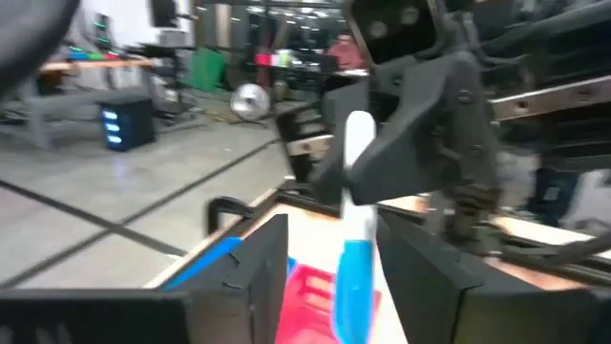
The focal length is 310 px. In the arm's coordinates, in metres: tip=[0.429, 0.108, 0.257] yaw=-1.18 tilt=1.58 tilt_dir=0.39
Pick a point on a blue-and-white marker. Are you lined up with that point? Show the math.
Blue-and-white marker: at (355, 258)
Going straight down, the gripper lands at: (335, 236)
Error right in the picture ≈ 0.007 m
Error up in the picture ≈ -0.005 m
Picture right, in the arm's axes = (cos(yaw), sin(yaw)) = (cos(-1.18), sin(-1.18)) = (0.381, -0.925)
Picture up, in the arm's axes = (-sin(yaw), cos(yaw)) = (0.925, 0.381)
Move = error right × picture right + error up × picture up = 0.007 × (0.381, -0.925) + (-0.005) × (0.925, 0.381) = (-0.002, -0.008) m
Target = tip + move = (0.429, 0.108) + (-0.002, -0.008) = (0.427, 0.100) m
Length of the move = √((-0.002)² + (-0.008)²) = 0.008 m
Lined up (within 0.02 m)? 0.008 < 0.02, so yes
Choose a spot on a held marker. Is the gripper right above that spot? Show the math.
Held marker: at (356, 277)
Going straight down, the gripper lands at: (335, 236)
Error right in the picture ≈ 0.007 m
Error up in the picture ≈ -0.007 m
Picture right, in the arm's axes = (cos(yaw), sin(yaw)) = (cos(-1.18), sin(-1.18)) = (0.381, -0.925)
Picture up, in the arm's axes = (-sin(yaw), cos(yaw)) = (0.925, 0.381)
Move = error right × picture right + error up × picture up = 0.007 × (0.381, -0.925) + (-0.007) × (0.925, 0.381) = (-0.004, -0.009) m
Target = tip + move = (0.429, 0.108) + (-0.004, -0.009) = (0.425, 0.099) m
Length of the move = √((-0.004)² + (-0.009)²) = 0.010 m
Lined up (within 0.02 m)? 0.010 < 0.02, so yes
